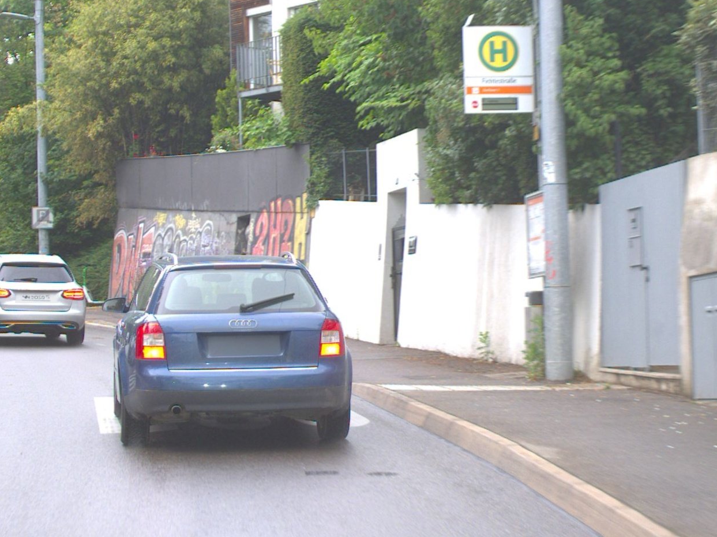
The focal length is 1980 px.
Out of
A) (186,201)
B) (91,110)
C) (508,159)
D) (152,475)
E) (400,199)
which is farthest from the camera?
(91,110)

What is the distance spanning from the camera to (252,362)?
45.0 ft

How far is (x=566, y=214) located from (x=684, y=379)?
8.65ft

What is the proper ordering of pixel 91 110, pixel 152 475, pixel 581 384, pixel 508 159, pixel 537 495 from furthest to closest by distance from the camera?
pixel 91 110 → pixel 508 159 → pixel 581 384 → pixel 152 475 → pixel 537 495

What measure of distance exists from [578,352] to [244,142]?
22.7 meters

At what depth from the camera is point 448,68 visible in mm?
25879

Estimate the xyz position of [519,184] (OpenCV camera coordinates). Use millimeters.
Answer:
(1908, -995, 23424)

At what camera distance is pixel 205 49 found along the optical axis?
48484 mm

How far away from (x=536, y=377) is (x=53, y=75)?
37.0 meters

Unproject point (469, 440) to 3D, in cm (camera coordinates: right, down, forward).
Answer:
(82, 125, 1451)

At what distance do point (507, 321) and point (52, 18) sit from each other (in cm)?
3288

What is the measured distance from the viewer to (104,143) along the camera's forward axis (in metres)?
49.7

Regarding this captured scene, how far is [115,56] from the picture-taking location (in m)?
48.9

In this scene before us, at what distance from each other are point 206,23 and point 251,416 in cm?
3512

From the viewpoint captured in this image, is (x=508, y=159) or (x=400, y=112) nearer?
(x=508, y=159)

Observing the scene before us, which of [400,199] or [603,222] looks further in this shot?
[400,199]

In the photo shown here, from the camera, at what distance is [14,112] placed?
57578 millimetres

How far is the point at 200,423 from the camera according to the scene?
13.9 m

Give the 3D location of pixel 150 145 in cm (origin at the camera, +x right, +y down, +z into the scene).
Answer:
(-521, -306, 4933)

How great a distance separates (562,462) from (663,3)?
29.9 ft

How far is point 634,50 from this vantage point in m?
20.5

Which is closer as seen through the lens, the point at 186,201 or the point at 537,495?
the point at 537,495

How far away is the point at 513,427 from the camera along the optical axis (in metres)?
14.6
